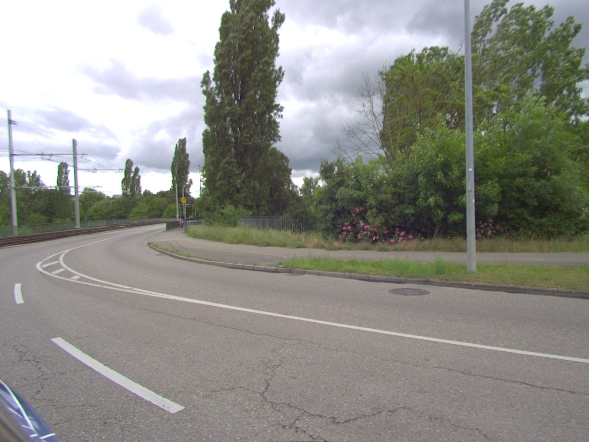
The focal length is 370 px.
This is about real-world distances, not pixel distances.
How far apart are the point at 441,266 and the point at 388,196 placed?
21.3ft

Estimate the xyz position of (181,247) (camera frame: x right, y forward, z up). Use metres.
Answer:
(-5.90, 19.43, -1.34)

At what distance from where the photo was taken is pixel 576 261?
1016cm

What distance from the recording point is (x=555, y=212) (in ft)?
47.4

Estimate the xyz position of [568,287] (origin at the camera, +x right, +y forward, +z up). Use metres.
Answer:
(5.54, 7.21, -1.30)

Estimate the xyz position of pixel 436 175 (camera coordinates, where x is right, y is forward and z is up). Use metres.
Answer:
(5.82, 14.80, 1.82)

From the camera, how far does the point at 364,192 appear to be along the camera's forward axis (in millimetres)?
16034

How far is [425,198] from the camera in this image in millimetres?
15230

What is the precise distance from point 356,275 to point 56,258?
13.1 metres

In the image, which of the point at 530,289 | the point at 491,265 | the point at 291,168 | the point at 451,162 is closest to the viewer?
the point at 530,289

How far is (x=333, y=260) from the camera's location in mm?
11848

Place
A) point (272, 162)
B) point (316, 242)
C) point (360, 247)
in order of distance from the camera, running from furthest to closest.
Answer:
point (272, 162)
point (316, 242)
point (360, 247)

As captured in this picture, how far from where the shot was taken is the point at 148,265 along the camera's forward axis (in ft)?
43.7

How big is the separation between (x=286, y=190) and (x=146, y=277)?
29010 millimetres

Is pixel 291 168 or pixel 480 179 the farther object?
pixel 291 168

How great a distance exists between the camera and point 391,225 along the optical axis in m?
16.2

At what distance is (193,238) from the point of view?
86.6 ft

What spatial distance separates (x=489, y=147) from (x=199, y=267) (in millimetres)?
11641

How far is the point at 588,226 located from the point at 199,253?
18.3 meters

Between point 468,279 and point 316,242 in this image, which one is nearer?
point 468,279

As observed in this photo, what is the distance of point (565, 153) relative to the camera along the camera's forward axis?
561 inches

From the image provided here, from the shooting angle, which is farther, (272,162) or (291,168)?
(291,168)

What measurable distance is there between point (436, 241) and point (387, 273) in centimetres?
599
